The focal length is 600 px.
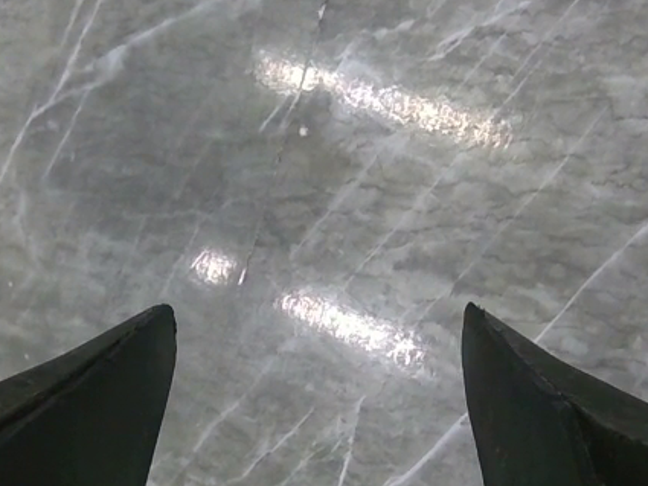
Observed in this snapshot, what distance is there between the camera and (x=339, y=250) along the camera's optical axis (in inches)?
10.91

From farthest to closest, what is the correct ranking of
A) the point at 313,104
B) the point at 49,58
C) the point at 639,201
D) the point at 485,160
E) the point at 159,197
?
the point at 49,58 → the point at 159,197 → the point at 313,104 → the point at 485,160 → the point at 639,201

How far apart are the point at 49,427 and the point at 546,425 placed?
0.237ft

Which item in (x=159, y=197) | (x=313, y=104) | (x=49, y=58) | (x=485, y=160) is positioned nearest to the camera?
(x=485, y=160)

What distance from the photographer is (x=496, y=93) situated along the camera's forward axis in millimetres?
248

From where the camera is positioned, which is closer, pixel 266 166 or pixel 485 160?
pixel 485 160

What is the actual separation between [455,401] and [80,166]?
236 millimetres

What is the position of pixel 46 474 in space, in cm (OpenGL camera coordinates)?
(-4.0, -3.3, -8.6)

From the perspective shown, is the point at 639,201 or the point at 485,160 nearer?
the point at 639,201

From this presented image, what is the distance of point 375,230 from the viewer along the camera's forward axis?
0.270 metres

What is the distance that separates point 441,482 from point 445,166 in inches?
5.42

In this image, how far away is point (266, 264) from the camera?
29.2cm

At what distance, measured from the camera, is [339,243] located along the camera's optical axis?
0.909 feet

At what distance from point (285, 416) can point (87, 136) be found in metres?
0.188

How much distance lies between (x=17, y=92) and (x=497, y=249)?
0.289 meters

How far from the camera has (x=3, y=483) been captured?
75 millimetres

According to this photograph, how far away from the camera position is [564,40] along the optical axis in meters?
0.238

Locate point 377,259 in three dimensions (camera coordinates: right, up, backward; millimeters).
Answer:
(24, -8, -270)

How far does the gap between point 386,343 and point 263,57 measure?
14.8cm

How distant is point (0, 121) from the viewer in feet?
1.184

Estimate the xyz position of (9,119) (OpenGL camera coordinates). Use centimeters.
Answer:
(-18.6, 7.3, -35.8)

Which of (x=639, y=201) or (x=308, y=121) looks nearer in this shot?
(x=639, y=201)

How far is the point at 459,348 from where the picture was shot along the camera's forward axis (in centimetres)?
25.6
